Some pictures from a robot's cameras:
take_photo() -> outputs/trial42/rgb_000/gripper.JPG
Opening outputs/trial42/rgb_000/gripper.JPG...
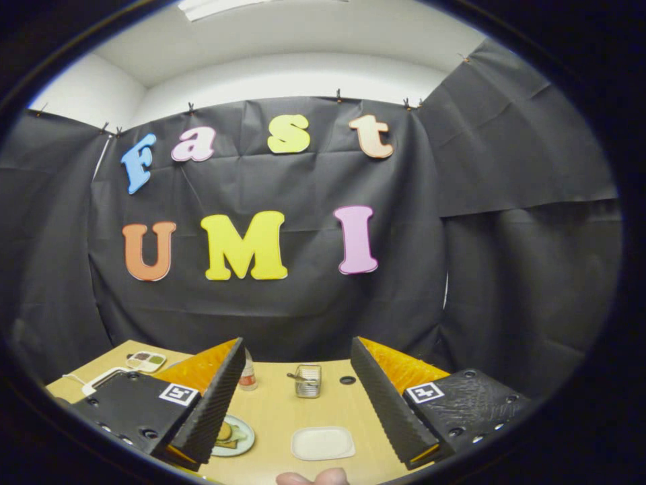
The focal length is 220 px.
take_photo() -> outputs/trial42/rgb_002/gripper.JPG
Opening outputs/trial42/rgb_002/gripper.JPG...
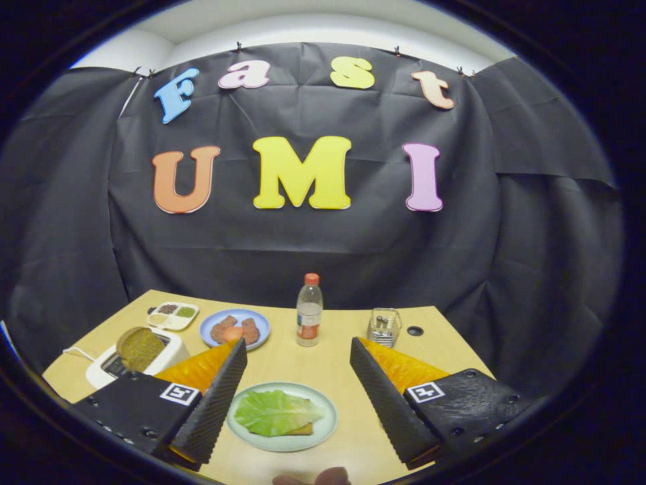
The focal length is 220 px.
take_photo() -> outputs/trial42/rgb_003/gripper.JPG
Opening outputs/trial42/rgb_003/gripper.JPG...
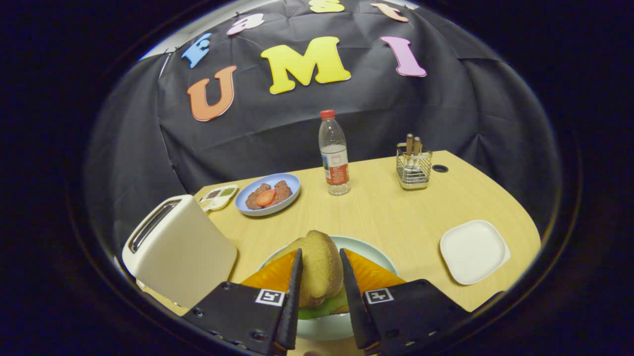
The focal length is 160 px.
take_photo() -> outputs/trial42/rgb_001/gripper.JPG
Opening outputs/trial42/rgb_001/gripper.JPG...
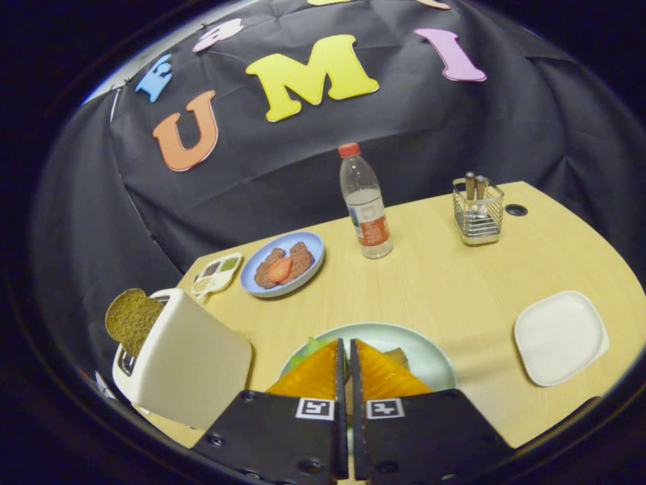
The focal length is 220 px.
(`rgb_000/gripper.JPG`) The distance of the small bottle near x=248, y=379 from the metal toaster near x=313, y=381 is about one hundred ninety-seven millimetres.
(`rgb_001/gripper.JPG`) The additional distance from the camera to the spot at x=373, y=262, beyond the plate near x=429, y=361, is two hundred seventeen millimetres.
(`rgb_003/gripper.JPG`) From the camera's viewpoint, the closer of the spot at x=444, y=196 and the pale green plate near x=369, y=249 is the pale green plate near x=369, y=249.
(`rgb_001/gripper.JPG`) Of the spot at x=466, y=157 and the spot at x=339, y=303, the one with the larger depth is the spot at x=466, y=157.
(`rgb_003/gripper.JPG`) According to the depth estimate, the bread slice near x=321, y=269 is one hundred seven millimetres from the camera.
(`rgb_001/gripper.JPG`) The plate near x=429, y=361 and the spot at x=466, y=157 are six hundred eighty-eight millimetres apart.
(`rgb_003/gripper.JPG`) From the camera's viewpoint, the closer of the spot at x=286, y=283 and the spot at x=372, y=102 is the spot at x=286, y=283.
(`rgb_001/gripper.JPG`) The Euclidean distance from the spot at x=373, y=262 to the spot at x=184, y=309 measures three hundred twenty-nine millimetres.
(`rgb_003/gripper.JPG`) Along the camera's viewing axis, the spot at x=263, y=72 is five hundred nineteen millimetres out.
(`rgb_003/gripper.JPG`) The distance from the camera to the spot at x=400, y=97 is five hundred fifty-two millimetres.
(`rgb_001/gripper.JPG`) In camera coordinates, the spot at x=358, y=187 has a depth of three hundred twenty-six millimetres.
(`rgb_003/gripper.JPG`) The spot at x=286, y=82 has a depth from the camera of five hundred fifty-four millimetres.
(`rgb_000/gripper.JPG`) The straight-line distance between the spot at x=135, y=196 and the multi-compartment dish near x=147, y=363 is eight hundred ninety-five millimetres.
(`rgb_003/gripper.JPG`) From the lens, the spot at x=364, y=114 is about six hundred nine millimetres away.
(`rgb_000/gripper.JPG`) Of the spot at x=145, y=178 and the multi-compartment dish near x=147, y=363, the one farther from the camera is the spot at x=145, y=178.
